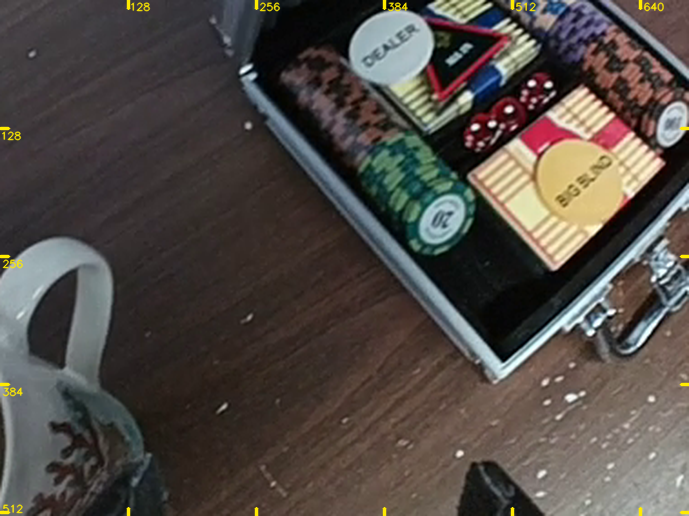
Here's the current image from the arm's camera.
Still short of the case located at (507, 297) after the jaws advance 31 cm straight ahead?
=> nope
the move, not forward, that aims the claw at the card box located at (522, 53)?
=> right 12.0 cm, up 1.6 cm
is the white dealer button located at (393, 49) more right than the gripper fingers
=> yep
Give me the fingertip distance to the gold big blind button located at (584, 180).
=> 24.2 cm
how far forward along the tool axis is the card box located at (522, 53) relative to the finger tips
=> 26.5 cm
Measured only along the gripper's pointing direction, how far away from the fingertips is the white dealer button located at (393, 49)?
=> 26.2 cm
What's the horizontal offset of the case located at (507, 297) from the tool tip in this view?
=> right 9.5 cm
